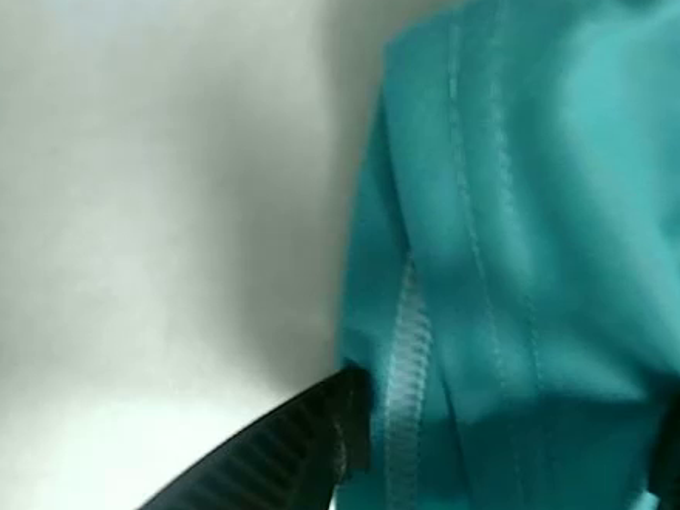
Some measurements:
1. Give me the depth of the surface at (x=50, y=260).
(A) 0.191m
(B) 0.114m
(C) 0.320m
(B)
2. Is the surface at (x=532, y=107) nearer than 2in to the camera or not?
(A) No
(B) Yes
(A)
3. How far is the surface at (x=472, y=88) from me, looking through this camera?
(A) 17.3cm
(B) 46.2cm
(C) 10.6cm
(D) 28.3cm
(C)
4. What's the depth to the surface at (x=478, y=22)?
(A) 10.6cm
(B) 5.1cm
(A)
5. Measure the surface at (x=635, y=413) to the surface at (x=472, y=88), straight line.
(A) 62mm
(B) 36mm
(A)
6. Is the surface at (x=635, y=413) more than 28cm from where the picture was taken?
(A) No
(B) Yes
(A)
